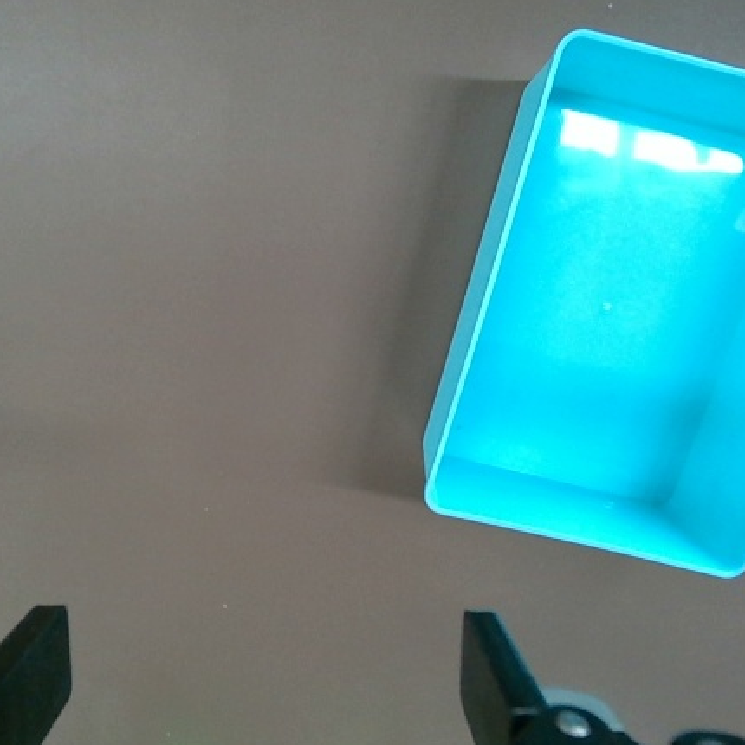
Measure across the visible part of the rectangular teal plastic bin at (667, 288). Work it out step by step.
True size ≈ 31.8 cm
Edge pixels: (596, 546), (727, 66)
Size in pixels = sqrt((727 - 596)^2 + (546 - 66)^2) = 498 px
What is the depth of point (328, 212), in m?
0.521
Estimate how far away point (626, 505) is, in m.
0.551
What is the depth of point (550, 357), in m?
0.543
